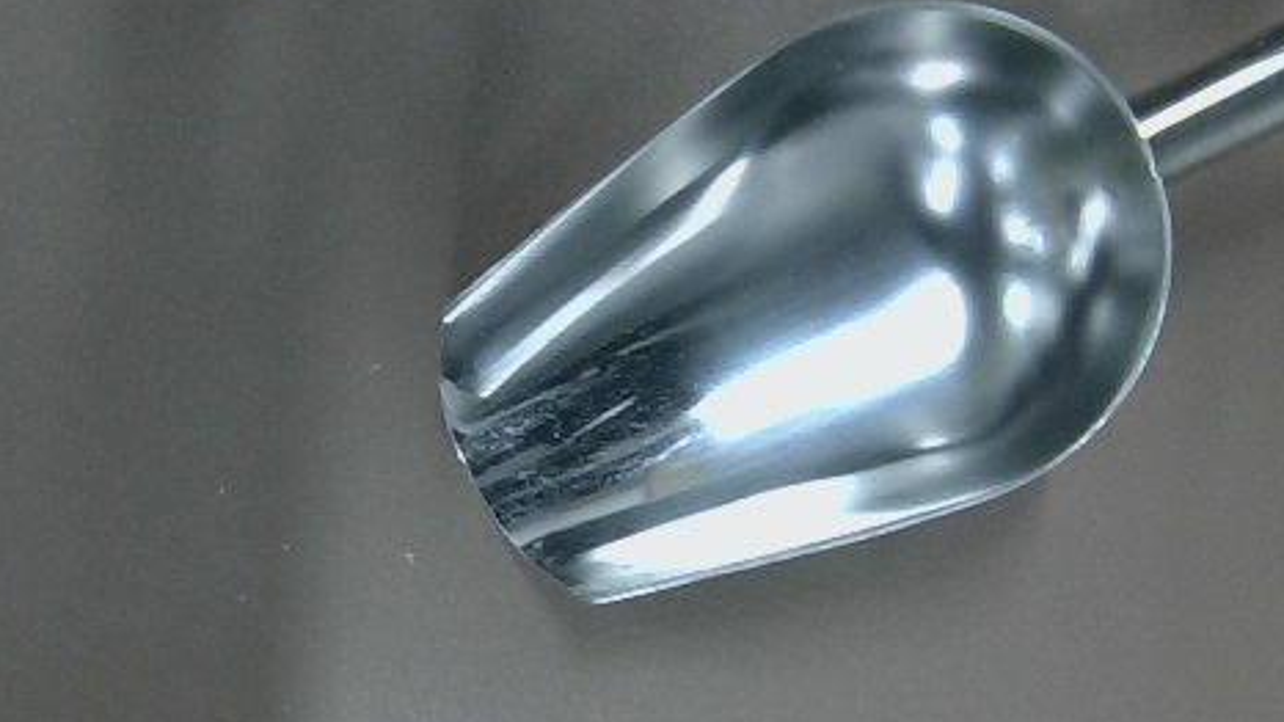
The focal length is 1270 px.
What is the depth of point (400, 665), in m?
0.285
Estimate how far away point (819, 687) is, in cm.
29.0
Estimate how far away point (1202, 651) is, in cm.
29.3
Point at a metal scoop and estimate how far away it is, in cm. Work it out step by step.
Location: (855, 301)
Opposite edges: (852, 18), (1103, 420)
Size in pixels = sqrt((1103 - 852)**2 + (420 - 18)**2) = 474 px
Actual size ~ 9.1 cm
Distance = focal length * actual size / size in pixels = 1270 * 9.1 / 474 = 24.4 cm
